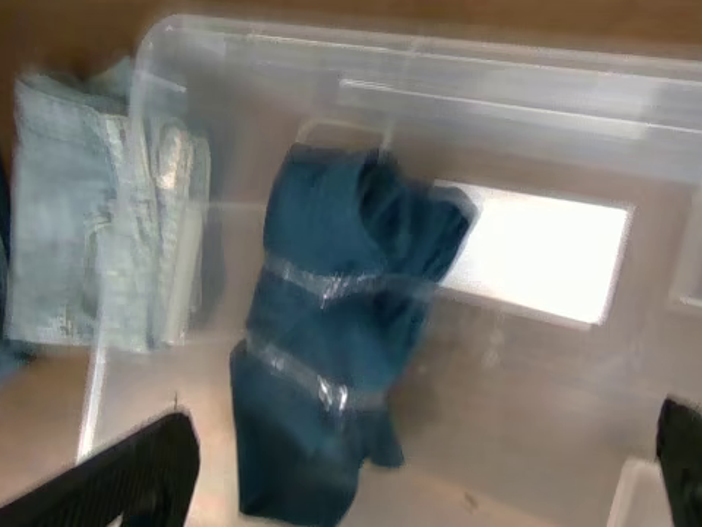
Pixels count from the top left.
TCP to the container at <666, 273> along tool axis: 18.6 cm
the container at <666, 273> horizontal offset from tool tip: 15.5 cm to the right
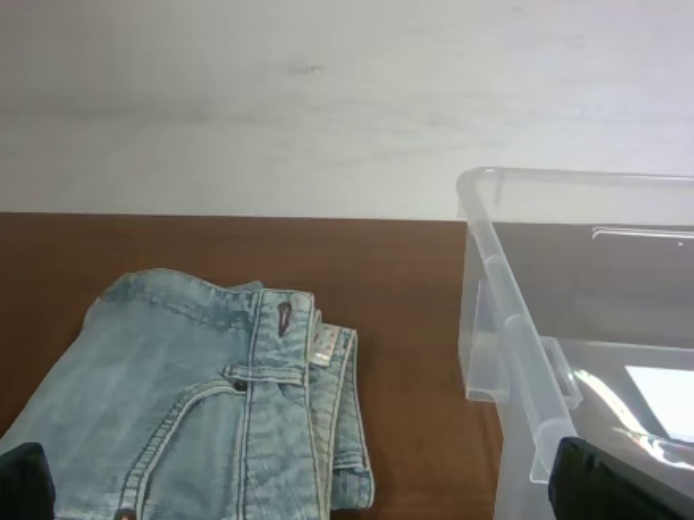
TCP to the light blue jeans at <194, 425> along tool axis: 15.6 cm
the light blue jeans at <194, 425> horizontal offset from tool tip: 6.3 cm to the left
